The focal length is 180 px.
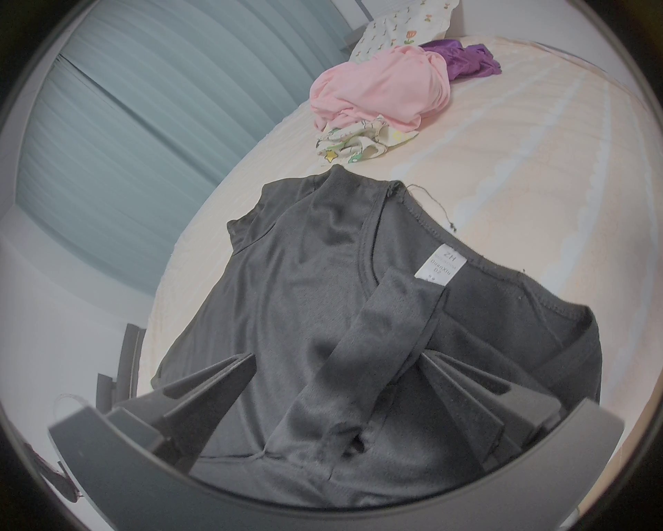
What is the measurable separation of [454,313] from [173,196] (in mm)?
1842

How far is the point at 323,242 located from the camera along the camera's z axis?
16.8cm

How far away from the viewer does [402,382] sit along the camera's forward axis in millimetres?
88

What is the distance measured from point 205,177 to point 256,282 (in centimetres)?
149.8

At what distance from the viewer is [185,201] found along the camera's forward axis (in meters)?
1.213

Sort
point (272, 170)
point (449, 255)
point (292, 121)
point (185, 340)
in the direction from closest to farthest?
point (449, 255) < point (185, 340) < point (272, 170) < point (292, 121)

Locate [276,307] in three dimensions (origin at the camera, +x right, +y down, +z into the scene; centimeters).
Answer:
(-5.3, 4.0, 16.8)

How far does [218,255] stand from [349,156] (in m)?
0.311

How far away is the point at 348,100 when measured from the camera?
18.3cm

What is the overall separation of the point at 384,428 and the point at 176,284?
2.312ft

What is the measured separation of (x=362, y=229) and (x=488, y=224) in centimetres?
9.6

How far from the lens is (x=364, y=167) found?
19.4 centimetres

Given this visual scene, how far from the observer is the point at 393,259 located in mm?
124

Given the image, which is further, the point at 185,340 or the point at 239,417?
the point at 185,340

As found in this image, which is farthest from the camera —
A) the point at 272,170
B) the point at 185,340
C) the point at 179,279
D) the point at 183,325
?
the point at 179,279

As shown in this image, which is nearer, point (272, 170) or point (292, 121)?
point (272, 170)

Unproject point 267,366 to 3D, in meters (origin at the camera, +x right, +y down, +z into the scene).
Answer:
(-0.057, 0.089, 0.142)

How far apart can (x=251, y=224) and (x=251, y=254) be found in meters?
0.061

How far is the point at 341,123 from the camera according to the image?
0.743 feet

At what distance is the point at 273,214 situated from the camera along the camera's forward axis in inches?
9.82

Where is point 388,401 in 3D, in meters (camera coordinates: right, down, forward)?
(0.033, 0.077, 0.084)

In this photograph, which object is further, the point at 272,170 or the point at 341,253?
the point at 272,170

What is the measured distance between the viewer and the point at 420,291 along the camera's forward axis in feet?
0.325
